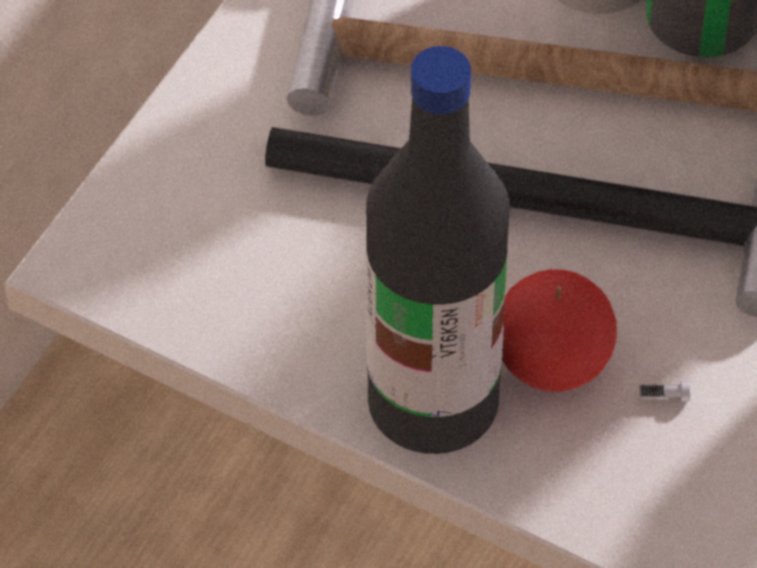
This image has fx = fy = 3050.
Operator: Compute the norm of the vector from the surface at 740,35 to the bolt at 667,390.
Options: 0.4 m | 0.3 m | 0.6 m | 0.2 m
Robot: 0.3 m
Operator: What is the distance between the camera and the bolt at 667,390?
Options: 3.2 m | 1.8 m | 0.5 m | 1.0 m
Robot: 1.8 m
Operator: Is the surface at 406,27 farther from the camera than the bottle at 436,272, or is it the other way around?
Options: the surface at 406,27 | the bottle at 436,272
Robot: the surface at 406,27
